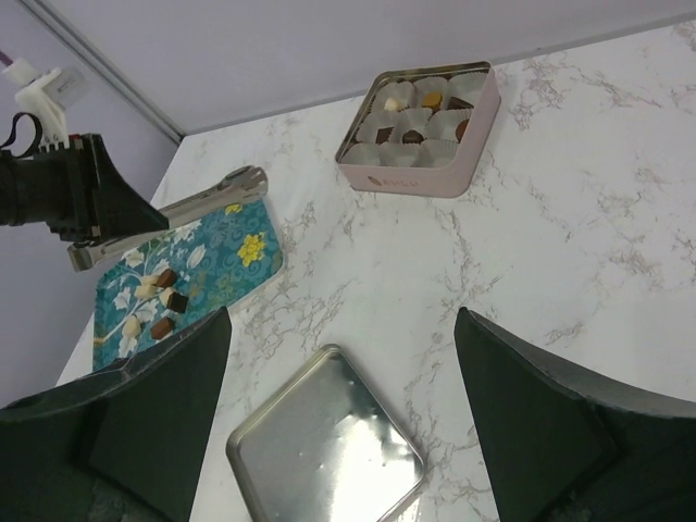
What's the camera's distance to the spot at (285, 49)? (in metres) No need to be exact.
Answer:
About 0.73 m.
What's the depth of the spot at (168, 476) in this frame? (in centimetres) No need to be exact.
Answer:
10 cm.
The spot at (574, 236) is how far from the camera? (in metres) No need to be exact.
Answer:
Approximately 0.44 m.
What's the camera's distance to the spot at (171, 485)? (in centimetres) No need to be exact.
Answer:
I'd say 10 cm.
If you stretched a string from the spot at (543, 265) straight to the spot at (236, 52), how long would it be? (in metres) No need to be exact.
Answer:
Straight line: 0.64 m.
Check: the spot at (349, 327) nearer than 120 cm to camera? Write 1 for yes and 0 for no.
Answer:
1
